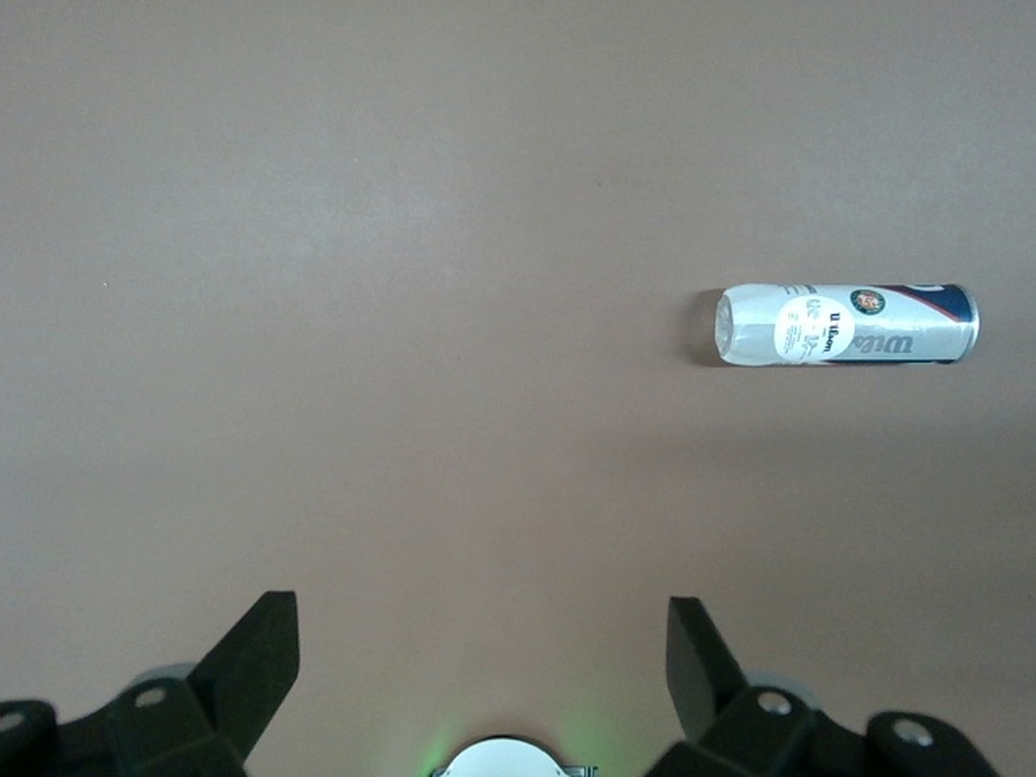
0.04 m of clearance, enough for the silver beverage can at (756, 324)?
No
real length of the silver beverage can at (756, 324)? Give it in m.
Roughly 0.224 m at its longest.
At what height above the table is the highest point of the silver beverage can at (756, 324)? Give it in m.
It reaches 0.073 m.
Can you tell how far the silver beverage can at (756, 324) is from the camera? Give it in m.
Somewhere near 0.550 m.
